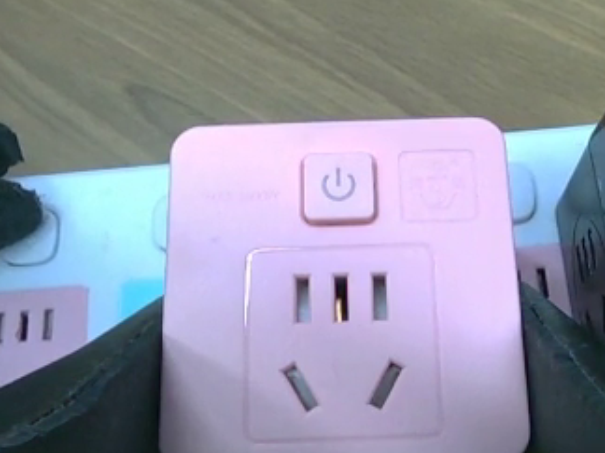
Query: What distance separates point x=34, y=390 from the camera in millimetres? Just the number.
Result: 99
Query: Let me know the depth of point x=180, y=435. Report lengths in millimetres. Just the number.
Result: 116
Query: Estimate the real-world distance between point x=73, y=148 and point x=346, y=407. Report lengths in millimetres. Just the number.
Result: 161
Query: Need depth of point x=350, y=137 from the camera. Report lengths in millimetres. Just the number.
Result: 122
